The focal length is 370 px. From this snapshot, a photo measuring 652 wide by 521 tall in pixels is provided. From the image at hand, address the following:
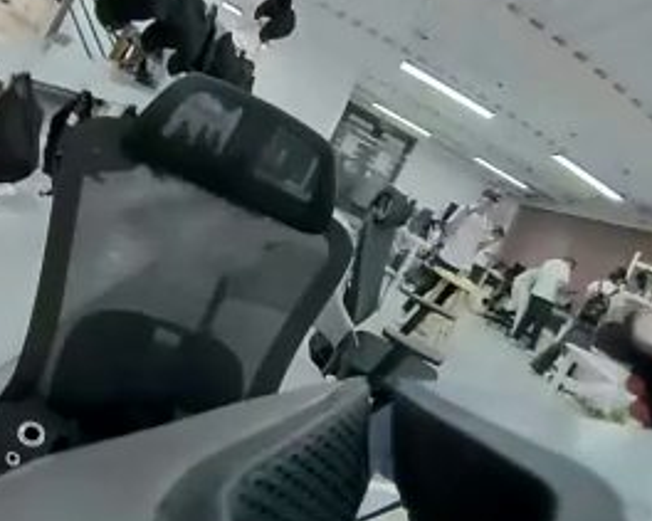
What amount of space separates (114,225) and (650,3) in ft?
9.352

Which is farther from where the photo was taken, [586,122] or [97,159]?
[586,122]

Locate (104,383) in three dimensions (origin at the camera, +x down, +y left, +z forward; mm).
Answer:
(217, 376, 603)

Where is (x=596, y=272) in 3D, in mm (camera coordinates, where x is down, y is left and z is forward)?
(282, -3630, 4312)

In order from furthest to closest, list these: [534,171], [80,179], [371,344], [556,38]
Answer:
[534,171] > [556,38] > [371,344] > [80,179]

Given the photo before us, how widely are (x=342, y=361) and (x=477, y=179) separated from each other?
4.173 metres

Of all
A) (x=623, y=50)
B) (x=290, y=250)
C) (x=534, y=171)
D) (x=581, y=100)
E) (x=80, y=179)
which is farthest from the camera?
(x=534, y=171)

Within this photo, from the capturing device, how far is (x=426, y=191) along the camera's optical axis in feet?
15.988

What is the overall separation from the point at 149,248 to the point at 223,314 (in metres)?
0.171

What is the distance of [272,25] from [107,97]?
123.9 centimetres

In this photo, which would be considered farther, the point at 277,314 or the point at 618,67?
the point at 618,67

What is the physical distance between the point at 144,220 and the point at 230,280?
0.587 ft

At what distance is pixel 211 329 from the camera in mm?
665

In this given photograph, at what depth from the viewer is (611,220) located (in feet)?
14.073

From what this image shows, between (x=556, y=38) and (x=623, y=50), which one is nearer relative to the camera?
(x=623, y=50)

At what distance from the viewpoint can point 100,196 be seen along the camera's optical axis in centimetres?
56.8

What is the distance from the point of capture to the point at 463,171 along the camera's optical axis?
474.3 centimetres

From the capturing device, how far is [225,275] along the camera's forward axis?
66.8 cm

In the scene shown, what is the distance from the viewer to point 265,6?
1575 millimetres

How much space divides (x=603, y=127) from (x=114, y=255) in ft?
14.789

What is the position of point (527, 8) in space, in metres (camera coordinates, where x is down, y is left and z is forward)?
(-1.945, -1.544, 2.222)

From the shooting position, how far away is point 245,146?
60.8 cm

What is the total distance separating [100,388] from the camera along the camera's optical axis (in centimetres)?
60.2
